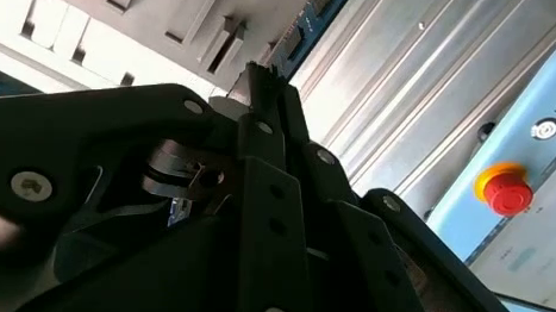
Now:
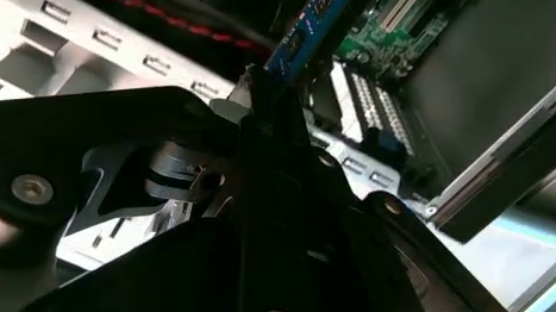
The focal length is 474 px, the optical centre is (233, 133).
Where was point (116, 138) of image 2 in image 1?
on the gripper
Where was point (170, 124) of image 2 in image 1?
on the gripper
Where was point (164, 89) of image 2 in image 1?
on the gripper
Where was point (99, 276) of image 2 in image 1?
on the gripper
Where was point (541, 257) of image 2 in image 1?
out of view
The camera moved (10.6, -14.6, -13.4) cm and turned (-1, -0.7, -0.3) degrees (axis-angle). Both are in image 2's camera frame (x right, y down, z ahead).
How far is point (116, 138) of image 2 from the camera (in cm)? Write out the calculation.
Same point in image 1: it moves with the camera, so can't triangulate
Depth by eye ≈ 9.5 cm
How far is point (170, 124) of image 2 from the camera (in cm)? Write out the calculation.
Same point in image 1: it moves with the camera, so can't triangulate
Depth by eye ≈ 10.7 cm
